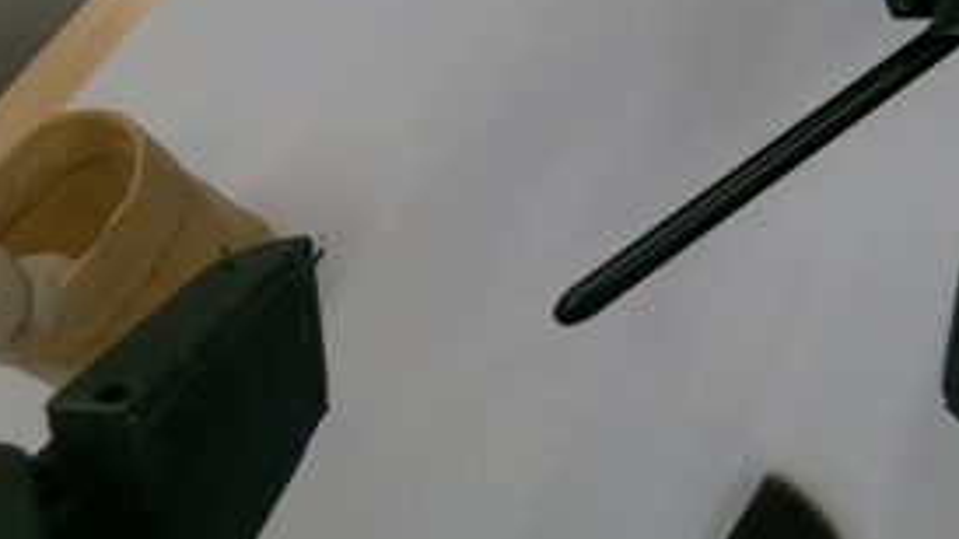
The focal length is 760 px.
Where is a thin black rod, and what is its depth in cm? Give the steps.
Location: (852, 103)
Edges: (558, 319), (944, 36)
Apparent size = sqrt((944 - 558)^2 + (319 - 36)^2) = 479 px
Actual size ≈ 7.7 cm
Depth = focal length * actual size / apparent size = 760 * 7.7 / 479 = 12.2 cm
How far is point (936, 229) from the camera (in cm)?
21.6
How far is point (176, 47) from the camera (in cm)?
36.8
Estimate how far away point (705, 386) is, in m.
0.214
